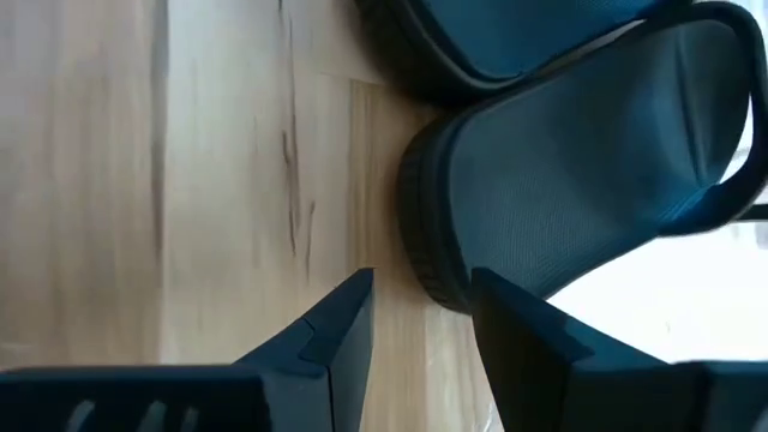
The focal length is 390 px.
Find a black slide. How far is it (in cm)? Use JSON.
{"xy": [571, 169], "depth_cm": 15.7}
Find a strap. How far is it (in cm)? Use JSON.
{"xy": [724, 199], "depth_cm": 19.4}
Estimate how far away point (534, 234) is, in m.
0.147
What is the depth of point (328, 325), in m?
0.071
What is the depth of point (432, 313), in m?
0.148
